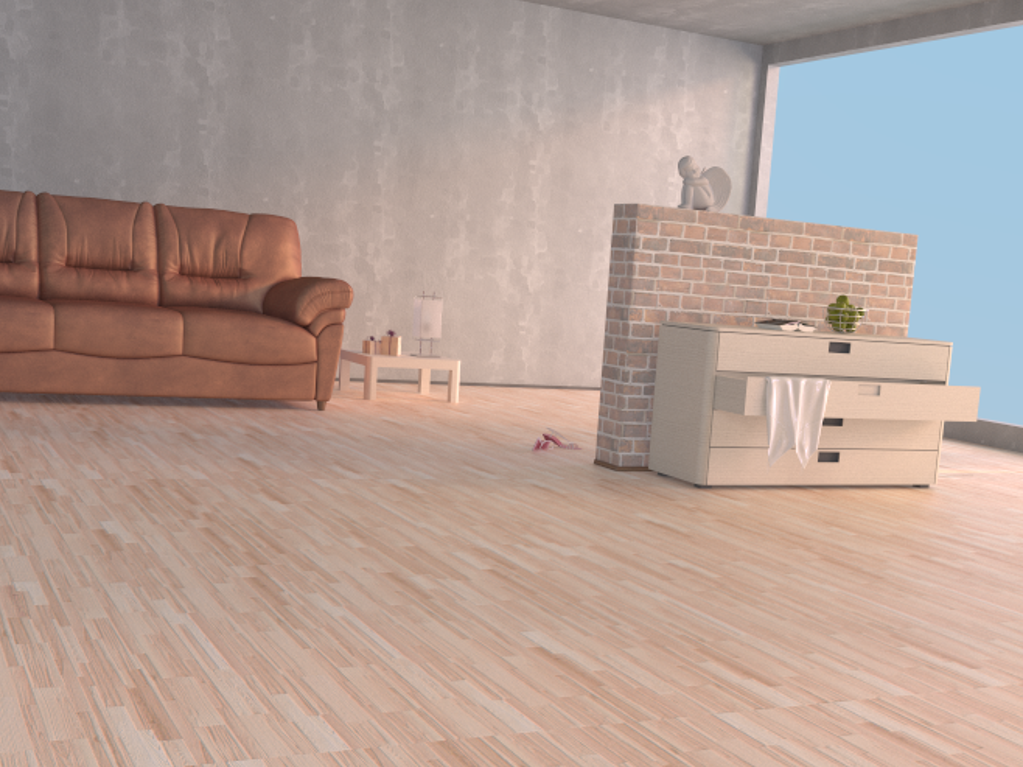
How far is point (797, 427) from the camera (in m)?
5.069
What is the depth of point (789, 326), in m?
5.455
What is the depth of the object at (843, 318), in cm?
568.2
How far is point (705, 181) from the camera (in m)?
5.545
